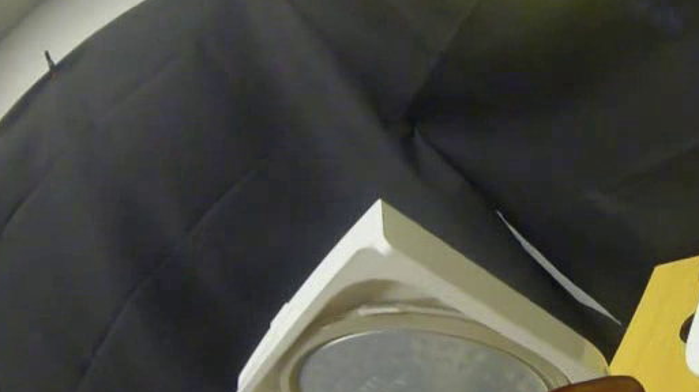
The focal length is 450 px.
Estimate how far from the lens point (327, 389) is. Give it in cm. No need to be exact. Close to 27 centimeters.
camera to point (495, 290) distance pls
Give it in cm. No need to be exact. 21 centimeters.
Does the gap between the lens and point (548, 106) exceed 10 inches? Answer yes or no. yes
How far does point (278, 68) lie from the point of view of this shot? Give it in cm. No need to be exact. It's about 91 centimeters away.
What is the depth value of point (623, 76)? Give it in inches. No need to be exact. I'd estimate 15 inches.
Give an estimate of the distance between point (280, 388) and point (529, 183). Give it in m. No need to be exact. About 0.49 meters.
